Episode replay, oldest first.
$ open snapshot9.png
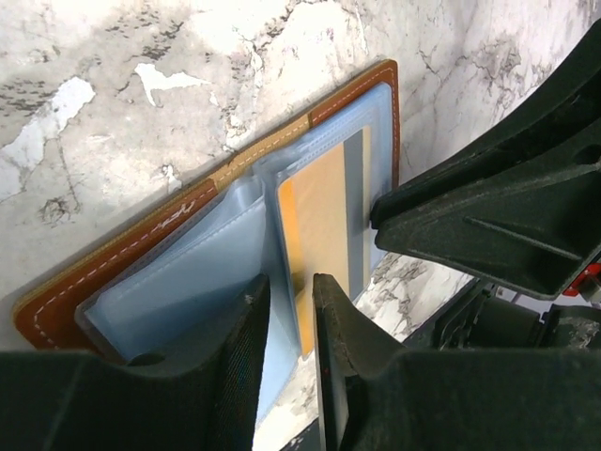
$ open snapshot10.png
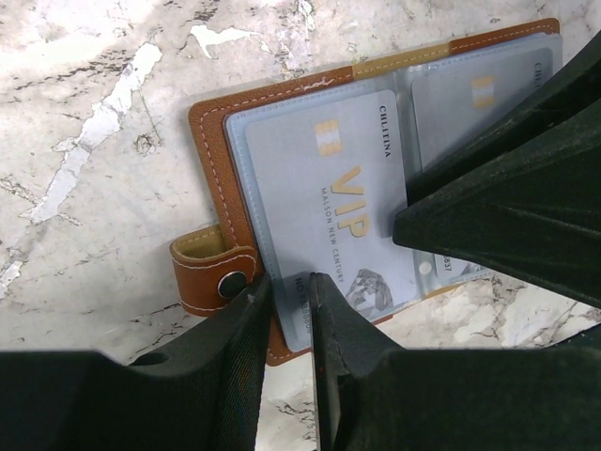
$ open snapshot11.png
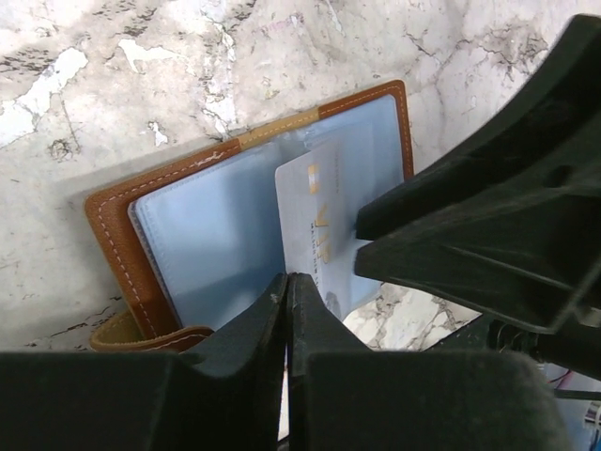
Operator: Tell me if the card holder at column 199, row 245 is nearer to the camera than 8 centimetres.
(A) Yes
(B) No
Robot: B
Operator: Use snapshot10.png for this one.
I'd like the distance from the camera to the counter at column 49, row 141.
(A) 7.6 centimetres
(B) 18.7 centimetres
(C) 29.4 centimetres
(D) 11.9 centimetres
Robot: D
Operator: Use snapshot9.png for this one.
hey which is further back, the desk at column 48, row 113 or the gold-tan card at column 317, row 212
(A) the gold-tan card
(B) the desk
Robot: A
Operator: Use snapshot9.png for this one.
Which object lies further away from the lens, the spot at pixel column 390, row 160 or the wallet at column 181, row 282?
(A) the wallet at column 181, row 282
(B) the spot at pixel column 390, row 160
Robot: B
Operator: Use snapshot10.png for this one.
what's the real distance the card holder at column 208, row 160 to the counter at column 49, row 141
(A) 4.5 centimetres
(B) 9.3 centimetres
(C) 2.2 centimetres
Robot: A
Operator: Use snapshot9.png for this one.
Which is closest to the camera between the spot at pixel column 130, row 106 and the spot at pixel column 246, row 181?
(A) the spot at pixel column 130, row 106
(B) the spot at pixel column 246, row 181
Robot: A
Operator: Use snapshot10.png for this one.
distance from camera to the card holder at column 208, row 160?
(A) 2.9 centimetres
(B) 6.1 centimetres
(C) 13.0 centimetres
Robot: C
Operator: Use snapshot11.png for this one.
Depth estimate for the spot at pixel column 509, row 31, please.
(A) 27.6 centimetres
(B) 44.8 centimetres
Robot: A
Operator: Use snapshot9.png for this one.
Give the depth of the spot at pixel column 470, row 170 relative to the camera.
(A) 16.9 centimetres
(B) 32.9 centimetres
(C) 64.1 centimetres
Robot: A
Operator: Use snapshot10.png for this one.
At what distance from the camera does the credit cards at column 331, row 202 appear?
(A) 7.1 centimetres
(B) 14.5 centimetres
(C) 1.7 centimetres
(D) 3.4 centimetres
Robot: B
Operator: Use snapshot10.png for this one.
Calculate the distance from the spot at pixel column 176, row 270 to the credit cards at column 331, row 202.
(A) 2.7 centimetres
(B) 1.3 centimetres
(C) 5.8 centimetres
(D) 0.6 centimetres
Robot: C
